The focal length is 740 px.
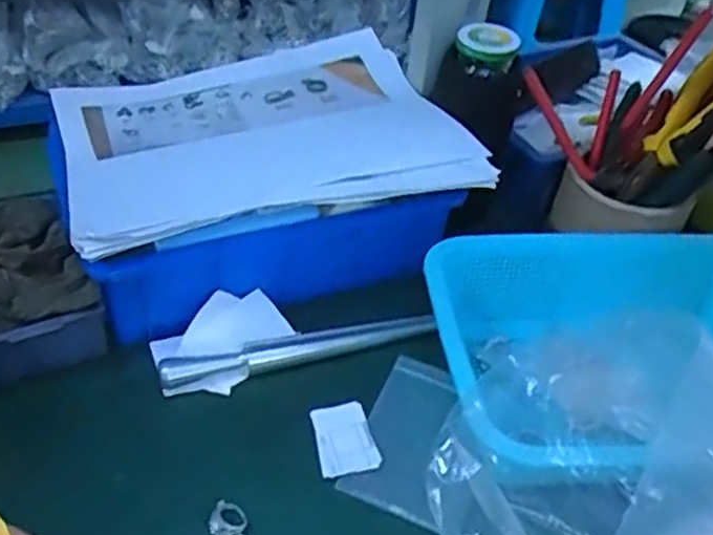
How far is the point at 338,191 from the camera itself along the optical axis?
528mm

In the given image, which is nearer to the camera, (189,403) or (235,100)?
(189,403)

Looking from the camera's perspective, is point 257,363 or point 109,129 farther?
point 109,129

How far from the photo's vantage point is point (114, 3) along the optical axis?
2.198m

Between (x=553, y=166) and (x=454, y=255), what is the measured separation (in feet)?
0.533

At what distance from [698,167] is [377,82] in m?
0.255

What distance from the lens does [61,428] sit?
0.495 meters

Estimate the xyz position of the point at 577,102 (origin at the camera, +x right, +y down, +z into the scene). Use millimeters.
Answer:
(219, -165, 757)

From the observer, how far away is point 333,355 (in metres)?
0.549

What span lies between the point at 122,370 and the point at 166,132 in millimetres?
203

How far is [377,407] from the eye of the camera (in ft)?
1.707

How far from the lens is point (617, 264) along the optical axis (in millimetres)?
584

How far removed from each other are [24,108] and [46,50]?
0.246 meters

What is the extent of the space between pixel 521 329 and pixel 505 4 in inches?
69.72

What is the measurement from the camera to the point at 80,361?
1.726ft

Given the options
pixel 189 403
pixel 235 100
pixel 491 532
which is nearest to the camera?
pixel 491 532

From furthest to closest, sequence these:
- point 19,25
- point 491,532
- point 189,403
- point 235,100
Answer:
1. point 19,25
2. point 235,100
3. point 189,403
4. point 491,532

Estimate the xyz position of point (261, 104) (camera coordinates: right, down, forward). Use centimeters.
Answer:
(-8.1, -13.9, 62.6)

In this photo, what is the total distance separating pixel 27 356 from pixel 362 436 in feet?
0.776

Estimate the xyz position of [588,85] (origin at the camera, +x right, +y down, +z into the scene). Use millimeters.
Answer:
(229, -181, 753)

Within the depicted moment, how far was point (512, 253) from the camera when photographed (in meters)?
0.566

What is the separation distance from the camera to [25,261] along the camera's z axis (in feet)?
1.735

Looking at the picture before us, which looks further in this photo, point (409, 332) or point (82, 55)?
point (82, 55)
